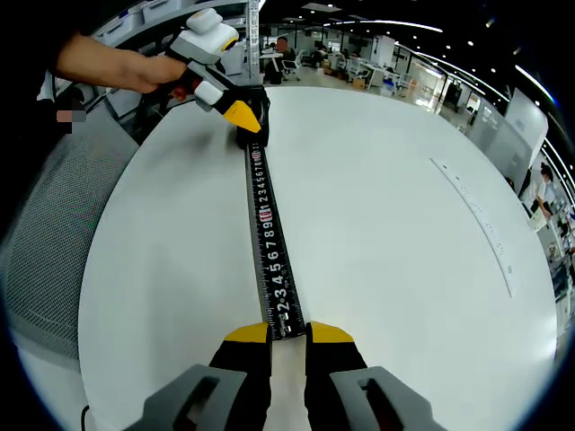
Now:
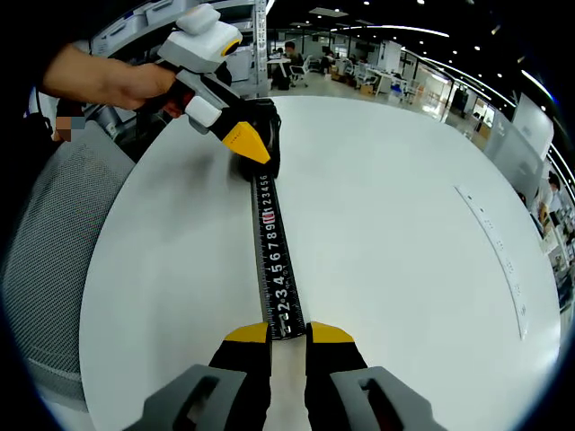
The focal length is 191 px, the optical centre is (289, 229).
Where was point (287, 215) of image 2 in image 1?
[276, 171]
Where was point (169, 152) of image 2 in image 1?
[172, 133]
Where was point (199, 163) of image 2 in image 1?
[200, 140]
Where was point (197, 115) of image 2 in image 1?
[204, 95]
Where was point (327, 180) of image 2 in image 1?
[310, 148]
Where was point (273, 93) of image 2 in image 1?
[266, 85]
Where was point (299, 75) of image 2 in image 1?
[291, 70]
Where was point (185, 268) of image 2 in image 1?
[189, 213]
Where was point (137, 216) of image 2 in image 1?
[144, 182]
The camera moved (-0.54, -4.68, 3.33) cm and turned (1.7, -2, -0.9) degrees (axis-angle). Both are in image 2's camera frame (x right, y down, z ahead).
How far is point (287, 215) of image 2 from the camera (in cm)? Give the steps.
Same point in image 1: (276, 171)
Lens distortion: small
Corrected for the turn = (276, 171) rotated by (-1.7, 2, 0.9) degrees = (284, 177)
Parallax in y = 177 - 215 = -38 px
Pixels from centre = 177 - 229 = -52 px
Depth = (focal length * move down - pixels from centre * move ahead) / parallax = (191 * (-4.68) - (-52) * 3.33) / (-38) = (-893.88 - (-173.16)) / (-38) = -720.72 / (-38) = 19.0 cm
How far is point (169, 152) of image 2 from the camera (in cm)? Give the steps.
Same point in image 1: (172, 133)
Lens distortion: too large to triangulate
Depth: about 27.3 cm
